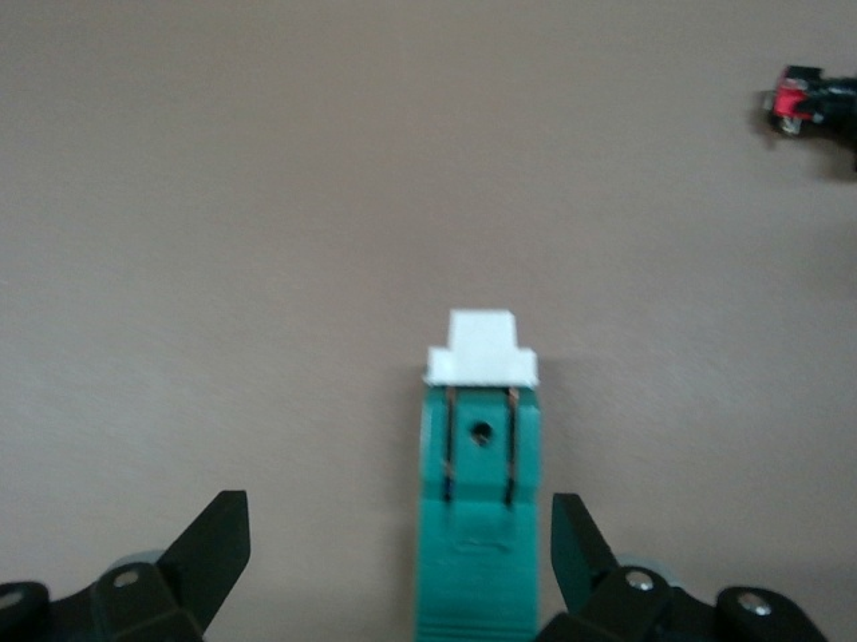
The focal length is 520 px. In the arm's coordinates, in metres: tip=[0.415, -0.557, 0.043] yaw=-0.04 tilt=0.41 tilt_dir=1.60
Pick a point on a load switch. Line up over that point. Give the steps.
Load switch: pixel (480, 537)
Spot straight below the gripper: (413, 517)
Gap right in the image ≈ 0.026 m
Gap up in the image ≈ -0.006 m
Image right, in the arm's axes = (cos(yaw), sin(yaw)) = (cos(-0.04), sin(-0.04)) = (0.999, -0.040)
Image up, in the arm's axes = (-sin(yaw), cos(yaw)) = (0.040, 0.999)
Move = gap right * image right + gap up * image up = 0.026 * (0.999, -0.040) + (-0.006) * (0.040, 0.999) = (0.026, -0.007) m
Goal = tip + move = (0.415, -0.557) + (0.026, -0.007) = (0.441, -0.564) m
Length of the move = sqrt(0.026^2 + (-0.007)^2) = 0.027 m
Lined up before moving (within 0.02 m)? 0.027 >= 0.02, so no
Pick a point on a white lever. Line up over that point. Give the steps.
White lever: pixel (482, 352)
Spot straight below the gripper: (413, 517)
Gap right in the image ≈ 0.030 m
Gap up in the image ≈ 0.056 m
Image right, in the arm's axes = (cos(yaw), sin(yaw)) = (cos(-0.04), sin(-0.04)) = (0.999, -0.040)
Image up, in the arm's axes = (-sin(yaw), cos(yaw)) = (0.040, 0.999)
Move = gap right * image right + gap up * image up = 0.030 * (0.999, -0.040) + 0.056 * (0.040, 0.999) = (0.032, 0.055) m
Goal = tip + move = (0.415, -0.557) + (0.032, 0.055) = (0.447, -0.502) m
Length of the move = sqrt(0.032^2 + 0.055^2) = 0.064 m
Lined up before moving (within 0.02 m)? 0.064 >= 0.02, so no
